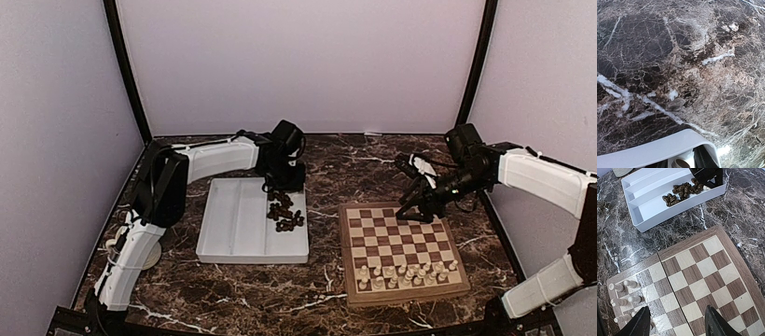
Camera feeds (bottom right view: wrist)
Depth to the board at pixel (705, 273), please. 21.1cm.
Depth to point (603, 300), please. 24.6cm.
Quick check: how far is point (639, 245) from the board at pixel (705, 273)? 17.1cm.
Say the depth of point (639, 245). 28.2cm.
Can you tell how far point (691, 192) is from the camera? 30.4cm.
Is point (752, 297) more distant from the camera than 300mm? No.
